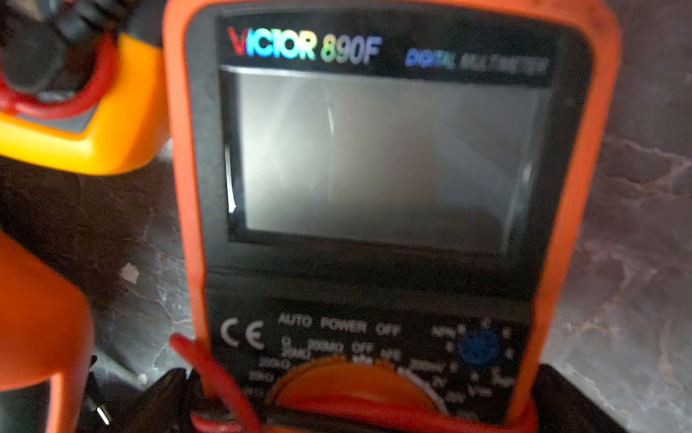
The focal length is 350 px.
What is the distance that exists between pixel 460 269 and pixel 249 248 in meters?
0.04

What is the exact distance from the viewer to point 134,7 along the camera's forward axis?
62 mm

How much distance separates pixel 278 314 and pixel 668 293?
12.2cm

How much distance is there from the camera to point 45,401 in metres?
0.09

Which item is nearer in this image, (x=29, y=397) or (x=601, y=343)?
(x=29, y=397)

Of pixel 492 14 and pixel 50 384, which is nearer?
pixel 492 14

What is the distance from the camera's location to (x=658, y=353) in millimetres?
116

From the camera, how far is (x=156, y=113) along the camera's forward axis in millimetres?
73

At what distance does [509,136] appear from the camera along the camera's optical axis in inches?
2.30

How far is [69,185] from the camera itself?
0.12 m

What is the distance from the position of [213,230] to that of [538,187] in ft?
0.20

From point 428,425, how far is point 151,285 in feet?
0.34

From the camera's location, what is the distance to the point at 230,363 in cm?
8.0

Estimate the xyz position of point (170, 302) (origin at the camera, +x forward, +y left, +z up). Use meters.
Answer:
(0.130, 0.064, -0.029)

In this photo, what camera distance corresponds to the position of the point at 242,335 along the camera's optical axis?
0.254 feet

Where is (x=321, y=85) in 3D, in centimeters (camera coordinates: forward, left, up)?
(5.9, 0.4, 2.1)

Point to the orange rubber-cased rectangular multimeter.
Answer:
(381,157)

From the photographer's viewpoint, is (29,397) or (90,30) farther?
(29,397)
